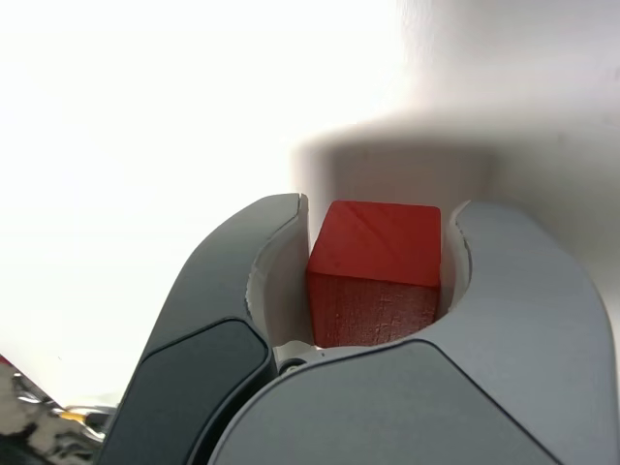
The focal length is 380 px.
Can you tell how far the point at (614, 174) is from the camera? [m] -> 0.141
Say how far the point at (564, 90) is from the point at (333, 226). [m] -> 0.091
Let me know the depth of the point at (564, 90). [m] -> 0.127
